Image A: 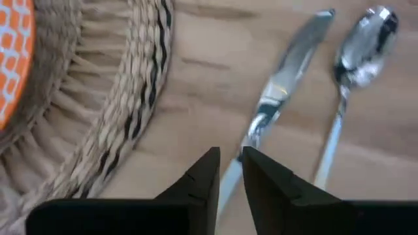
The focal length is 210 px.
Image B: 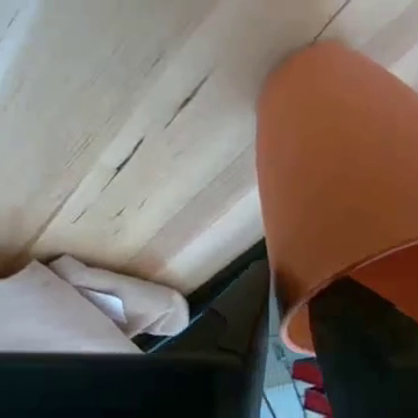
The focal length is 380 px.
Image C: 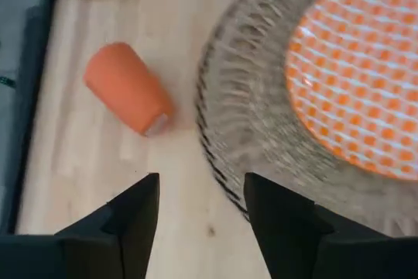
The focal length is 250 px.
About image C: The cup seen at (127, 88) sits 0.207 m from the gripper's fingertips.
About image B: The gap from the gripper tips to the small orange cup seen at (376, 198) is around 0.035 m.
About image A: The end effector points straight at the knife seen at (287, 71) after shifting 0.041 m to the right and 0.034 m up.
